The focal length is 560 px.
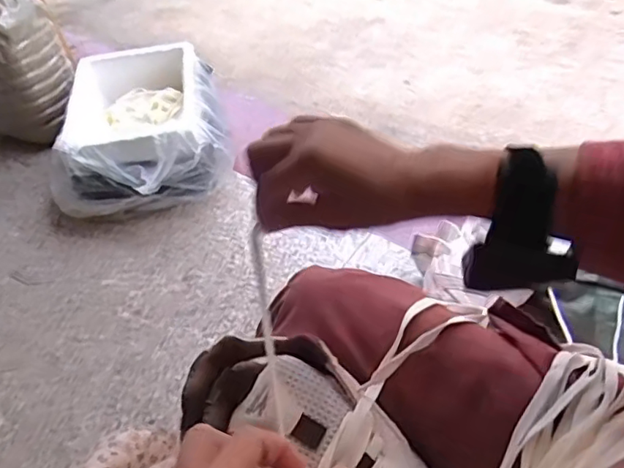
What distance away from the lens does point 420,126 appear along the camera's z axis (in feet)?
4.364

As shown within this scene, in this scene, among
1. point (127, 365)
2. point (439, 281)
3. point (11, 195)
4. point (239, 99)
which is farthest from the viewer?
point (239, 99)

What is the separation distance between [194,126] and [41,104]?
0.424 metres

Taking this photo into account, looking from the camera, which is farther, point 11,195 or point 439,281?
point 11,195

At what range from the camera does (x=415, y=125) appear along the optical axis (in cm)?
133.2

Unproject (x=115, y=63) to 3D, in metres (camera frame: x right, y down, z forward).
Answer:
(-0.440, -0.386, 1.311)

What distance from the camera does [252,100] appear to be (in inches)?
56.79

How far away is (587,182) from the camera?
0.331 metres

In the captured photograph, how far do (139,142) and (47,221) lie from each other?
263 mm

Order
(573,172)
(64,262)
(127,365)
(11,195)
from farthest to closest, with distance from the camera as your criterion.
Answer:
(11,195) → (64,262) → (127,365) → (573,172)

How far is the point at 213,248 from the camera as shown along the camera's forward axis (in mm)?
1085

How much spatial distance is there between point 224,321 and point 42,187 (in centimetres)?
56.3

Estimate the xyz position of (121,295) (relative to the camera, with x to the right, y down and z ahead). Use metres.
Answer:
(-0.337, 0.108, 1.042)

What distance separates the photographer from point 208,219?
44.80 inches

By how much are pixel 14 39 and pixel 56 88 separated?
0.411 ft

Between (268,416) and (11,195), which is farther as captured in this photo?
(11,195)

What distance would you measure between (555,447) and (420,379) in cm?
9.8

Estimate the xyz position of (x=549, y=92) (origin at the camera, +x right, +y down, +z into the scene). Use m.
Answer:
(0.647, -0.385, 1.461)

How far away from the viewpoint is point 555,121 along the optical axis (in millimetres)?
1346

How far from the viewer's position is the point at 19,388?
0.933 metres

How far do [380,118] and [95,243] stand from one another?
733mm

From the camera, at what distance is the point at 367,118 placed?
56.82 inches

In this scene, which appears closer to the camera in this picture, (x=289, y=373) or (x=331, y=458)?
(x=331, y=458)
